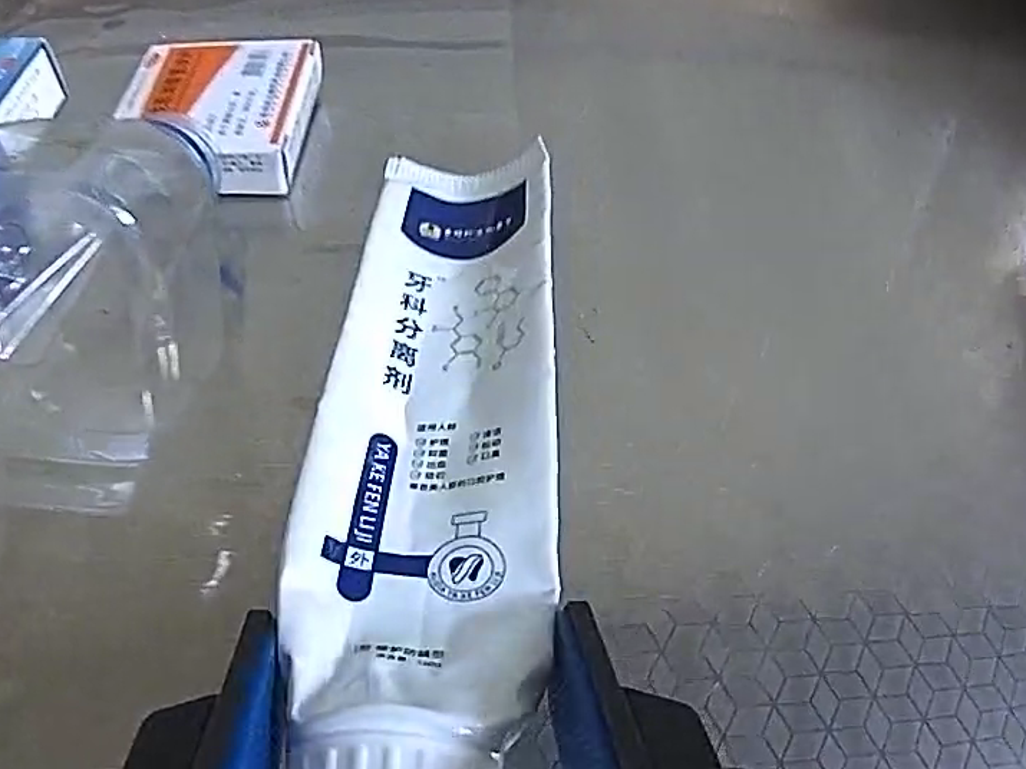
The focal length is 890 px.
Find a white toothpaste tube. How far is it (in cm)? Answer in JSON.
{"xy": [445, 412], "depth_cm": 14.5}
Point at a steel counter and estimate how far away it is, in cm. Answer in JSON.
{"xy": [933, 398], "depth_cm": 17.0}
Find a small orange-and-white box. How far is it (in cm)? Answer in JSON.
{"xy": [237, 104], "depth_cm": 21.2}
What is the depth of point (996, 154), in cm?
22.3
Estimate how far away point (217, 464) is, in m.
0.169
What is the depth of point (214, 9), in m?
0.286
